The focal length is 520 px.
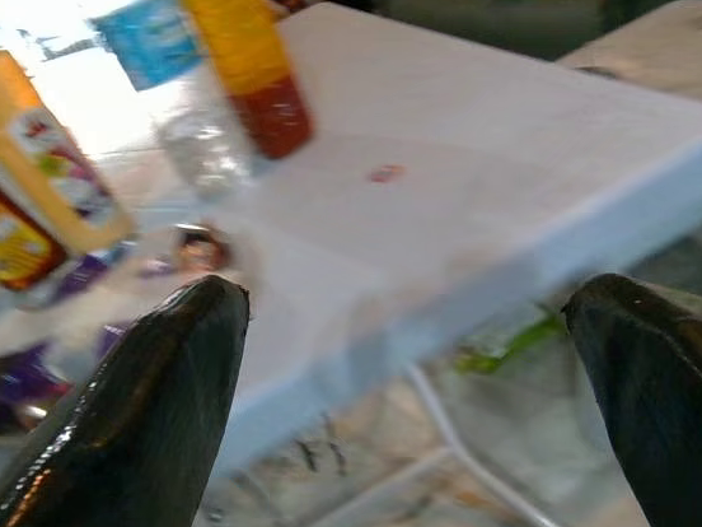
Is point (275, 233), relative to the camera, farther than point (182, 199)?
No

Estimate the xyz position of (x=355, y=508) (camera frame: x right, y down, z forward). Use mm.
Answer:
(7, 441, 905)

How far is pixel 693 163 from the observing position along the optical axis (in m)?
0.271

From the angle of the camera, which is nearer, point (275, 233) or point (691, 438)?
point (691, 438)

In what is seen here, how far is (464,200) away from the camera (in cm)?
31.0

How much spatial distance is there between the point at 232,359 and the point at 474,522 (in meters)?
0.899

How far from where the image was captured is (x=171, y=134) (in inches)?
16.15

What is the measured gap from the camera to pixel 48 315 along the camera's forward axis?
311mm

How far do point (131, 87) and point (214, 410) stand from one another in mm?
364

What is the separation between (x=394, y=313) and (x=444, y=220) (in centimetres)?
7.5

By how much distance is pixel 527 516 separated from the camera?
2.569 ft

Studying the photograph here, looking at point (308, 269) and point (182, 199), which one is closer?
point (308, 269)

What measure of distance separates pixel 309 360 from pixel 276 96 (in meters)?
0.258

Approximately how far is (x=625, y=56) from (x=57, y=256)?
0.996 m

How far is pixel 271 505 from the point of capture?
3.266 ft

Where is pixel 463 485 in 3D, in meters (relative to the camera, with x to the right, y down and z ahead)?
(0.202, 0.400, 0.899)

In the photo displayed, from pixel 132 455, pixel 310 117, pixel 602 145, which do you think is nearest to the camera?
pixel 132 455

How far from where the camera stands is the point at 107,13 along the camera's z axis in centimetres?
35.4

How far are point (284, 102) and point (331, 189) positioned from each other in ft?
0.344

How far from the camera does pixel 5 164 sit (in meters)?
0.371

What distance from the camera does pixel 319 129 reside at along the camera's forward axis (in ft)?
1.551

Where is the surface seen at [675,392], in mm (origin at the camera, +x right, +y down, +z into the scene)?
(45, 18, 67)

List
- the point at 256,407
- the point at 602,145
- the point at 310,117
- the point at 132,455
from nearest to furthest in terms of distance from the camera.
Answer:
the point at 132,455 → the point at 256,407 → the point at 602,145 → the point at 310,117
